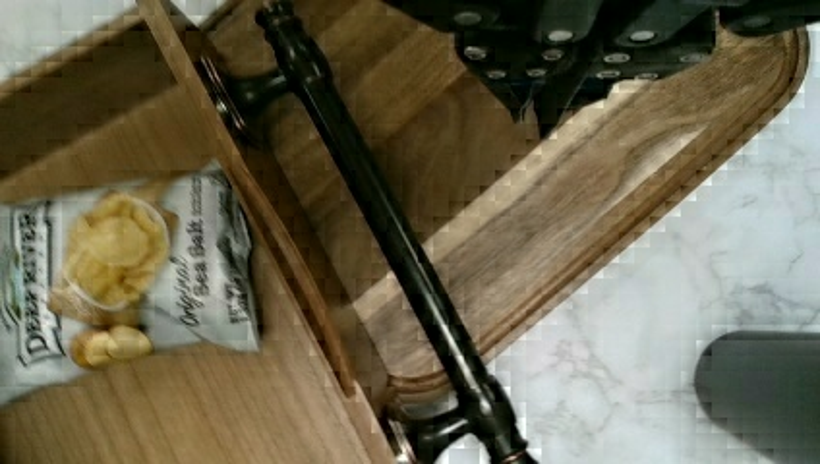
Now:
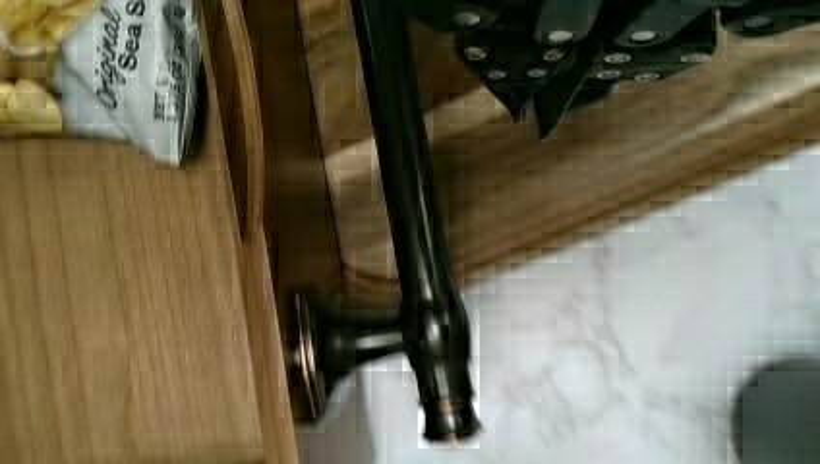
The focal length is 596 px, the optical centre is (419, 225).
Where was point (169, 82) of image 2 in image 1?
[235, 294]
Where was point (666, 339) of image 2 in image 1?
[635, 352]
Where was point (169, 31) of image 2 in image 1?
[225, 259]
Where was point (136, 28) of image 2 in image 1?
[201, 264]
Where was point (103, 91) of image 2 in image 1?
[185, 316]
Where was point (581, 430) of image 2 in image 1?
[599, 437]
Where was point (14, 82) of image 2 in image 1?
[108, 329]
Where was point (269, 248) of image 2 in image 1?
[367, 397]
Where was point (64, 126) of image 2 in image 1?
[153, 349]
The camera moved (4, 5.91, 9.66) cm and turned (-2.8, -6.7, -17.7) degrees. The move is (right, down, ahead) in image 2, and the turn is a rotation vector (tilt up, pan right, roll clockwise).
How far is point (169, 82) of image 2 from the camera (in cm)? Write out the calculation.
Match in image 1: (235, 294)
Lens distortion: small
Corrected for the turn = (235, 294) rotated by (2.8, 6.7, 17.7) degrees = (301, 217)
Disparity in y = 217 − 82 = 135 px
Pixels from centre = 217 − 225 = -8 px
Depth = (focal length × move down − pixels from centre × move ahead) / disparity = (596 × 5.91 − (-8) × 9.66) / 135 = (3522.36 − (-77.28)) / 135 = 3599.64 / 135 = 26.7 cm
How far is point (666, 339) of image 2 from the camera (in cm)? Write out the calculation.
Match in image 1: (635, 352)
Lens distortion: small
Corrected for the turn = (635, 352) rotated by (2.8, 6.7, 17.7) degrees = (666, 400)
Disparity in y = 400 − 339 = 61 px
Pixels from centre = 400 − 225 = 175 px
Depth = (focal length × move down − pixels from centre × move ahead) / disparity = (596 × 5.91 − 175 × 9.66) / 61 = (3522.36 − 1690.5) / 61 = 1831.86 / 61 = 30.0 cm
